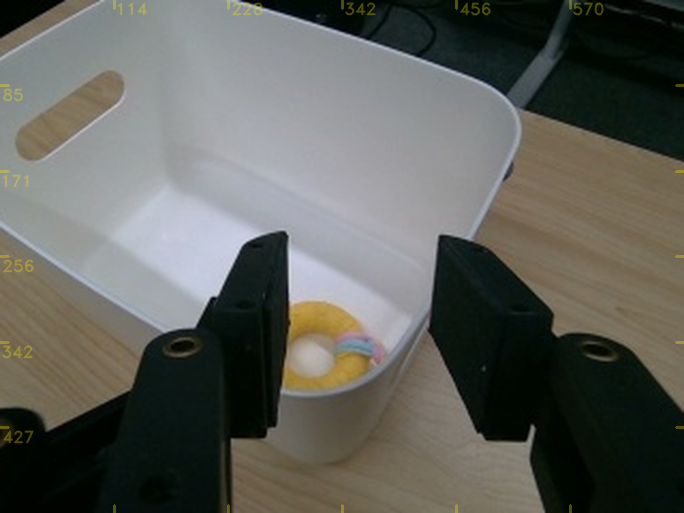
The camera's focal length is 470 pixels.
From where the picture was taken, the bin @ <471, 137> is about 24.5 cm away.
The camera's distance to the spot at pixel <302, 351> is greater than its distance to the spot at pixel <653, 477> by 25.0 cm.
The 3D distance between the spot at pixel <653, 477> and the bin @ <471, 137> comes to 21.6 cm.
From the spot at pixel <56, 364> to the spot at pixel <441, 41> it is 164.0 cm.
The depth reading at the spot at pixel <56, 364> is 29.8 cm.
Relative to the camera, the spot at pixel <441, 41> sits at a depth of 161.7 cm.
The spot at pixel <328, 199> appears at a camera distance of 35.5 cm.
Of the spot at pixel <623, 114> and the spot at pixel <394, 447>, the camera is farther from the spot at pixel <623, 114>.
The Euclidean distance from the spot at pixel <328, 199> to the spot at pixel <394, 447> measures 18.0 cm.
